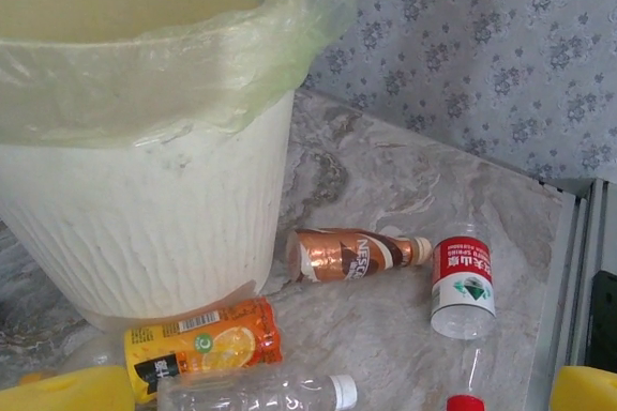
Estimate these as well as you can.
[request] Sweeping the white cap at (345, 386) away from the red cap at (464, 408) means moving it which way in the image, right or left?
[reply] left
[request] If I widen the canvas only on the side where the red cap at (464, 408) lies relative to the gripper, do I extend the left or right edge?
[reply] right
